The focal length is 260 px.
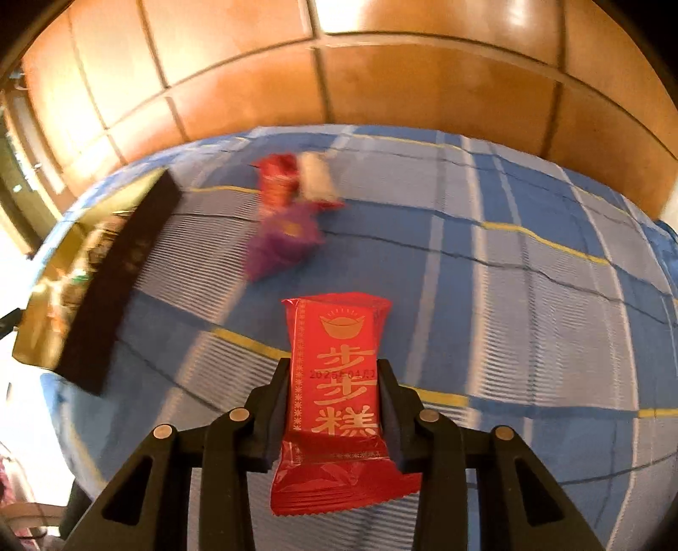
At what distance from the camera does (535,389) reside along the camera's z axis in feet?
0.380

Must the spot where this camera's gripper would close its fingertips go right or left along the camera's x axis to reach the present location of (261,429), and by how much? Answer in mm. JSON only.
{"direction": "left", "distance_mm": 23}

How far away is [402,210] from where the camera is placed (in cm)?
21.8

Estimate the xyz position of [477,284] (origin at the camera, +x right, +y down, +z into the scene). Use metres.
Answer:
(0.103, -0.008, 0.166)

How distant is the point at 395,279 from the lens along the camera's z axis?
0.582 feet

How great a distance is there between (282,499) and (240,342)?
0.332 feet

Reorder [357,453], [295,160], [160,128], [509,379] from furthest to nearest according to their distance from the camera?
1. [160,128]
2. [295,160]
3. [509,379]
4. [357,453]

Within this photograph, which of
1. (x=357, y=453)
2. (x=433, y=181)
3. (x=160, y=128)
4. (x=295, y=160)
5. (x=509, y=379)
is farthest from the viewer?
(x=160, y=128)

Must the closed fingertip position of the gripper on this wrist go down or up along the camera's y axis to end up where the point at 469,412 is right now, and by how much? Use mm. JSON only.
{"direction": "down", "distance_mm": 27}

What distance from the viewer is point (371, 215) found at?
218 millimetres

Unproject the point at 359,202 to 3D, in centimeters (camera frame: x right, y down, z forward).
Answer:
(2.4, -8.6, 23.0)

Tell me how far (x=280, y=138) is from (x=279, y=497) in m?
0.424

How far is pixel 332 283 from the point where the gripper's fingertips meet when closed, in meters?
0.069

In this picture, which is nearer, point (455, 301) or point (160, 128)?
point (455, 301)

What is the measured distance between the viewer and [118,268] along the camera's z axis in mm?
175

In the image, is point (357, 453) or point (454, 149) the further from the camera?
point (454, 149)

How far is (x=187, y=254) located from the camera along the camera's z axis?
0.218m

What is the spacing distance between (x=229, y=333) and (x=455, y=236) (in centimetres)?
18.8

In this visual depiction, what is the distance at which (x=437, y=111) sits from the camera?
0.316m

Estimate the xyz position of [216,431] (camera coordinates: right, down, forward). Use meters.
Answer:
(-0.035, 0.041, 0.065)

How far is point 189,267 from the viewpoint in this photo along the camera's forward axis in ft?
0.682

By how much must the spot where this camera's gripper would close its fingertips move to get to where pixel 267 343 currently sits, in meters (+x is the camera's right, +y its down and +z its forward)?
(-0.043, -0.007, 0.030)

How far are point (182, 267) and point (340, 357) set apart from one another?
182 mm

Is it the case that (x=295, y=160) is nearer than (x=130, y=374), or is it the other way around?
(x=130, y=374)

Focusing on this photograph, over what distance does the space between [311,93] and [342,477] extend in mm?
504

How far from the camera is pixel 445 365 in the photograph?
0.450ft

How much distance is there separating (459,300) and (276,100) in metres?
0.463
